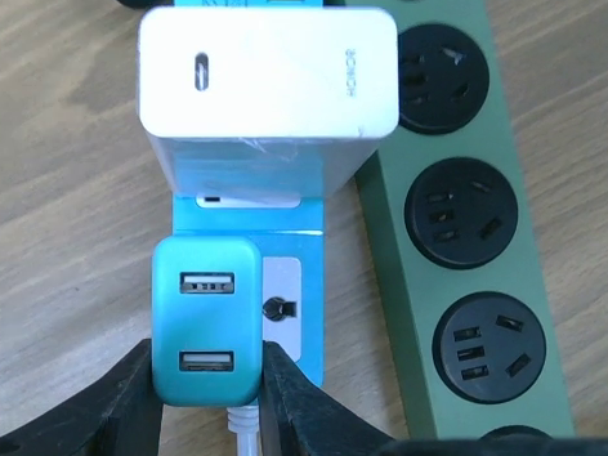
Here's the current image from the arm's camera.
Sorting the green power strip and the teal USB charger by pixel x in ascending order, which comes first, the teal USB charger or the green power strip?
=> The teal USB charger
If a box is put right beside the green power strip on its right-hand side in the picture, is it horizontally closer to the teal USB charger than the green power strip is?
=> No
